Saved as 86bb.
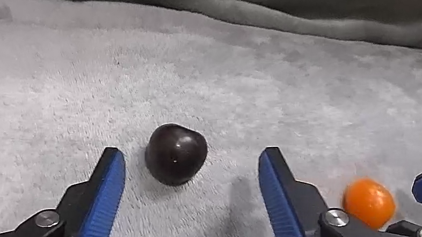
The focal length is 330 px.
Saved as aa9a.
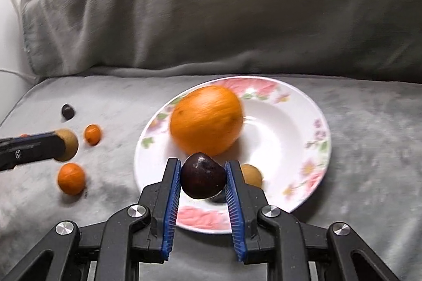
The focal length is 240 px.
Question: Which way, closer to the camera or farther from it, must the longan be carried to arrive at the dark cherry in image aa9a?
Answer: closer

